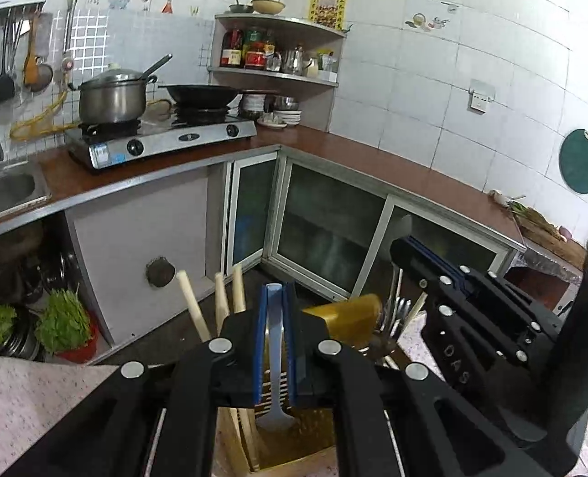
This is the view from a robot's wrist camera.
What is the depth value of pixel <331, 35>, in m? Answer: 1.321 m
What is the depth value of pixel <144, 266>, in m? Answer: 0.916 m
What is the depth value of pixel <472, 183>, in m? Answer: 1.279 m
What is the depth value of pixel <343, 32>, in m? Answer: 1.309 m
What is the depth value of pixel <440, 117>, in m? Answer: 1.246 m
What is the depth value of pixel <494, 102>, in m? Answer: 1.042 m
